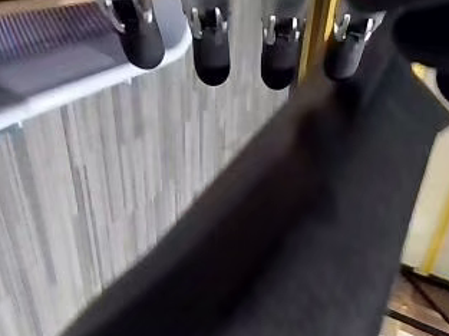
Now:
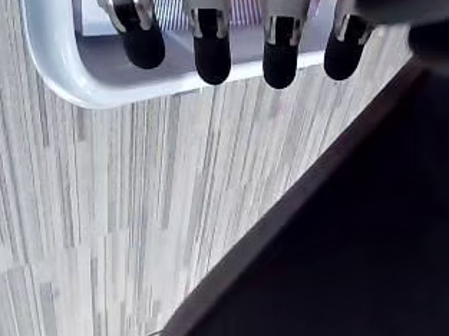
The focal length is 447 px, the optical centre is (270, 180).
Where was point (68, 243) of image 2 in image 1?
out of view
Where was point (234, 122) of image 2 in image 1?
[97, 151]
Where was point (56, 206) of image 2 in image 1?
out of view
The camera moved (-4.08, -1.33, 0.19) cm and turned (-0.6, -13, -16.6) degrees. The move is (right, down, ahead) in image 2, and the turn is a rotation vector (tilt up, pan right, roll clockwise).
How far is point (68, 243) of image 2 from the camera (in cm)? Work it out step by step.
Match in image 1: out of view, so can't triangulate
Depth by eye ≈ 111.8 cm
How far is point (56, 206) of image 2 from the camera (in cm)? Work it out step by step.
Match in image 1: out of view, so can't triangulate
Depth by eye ≈ 103.6 cm
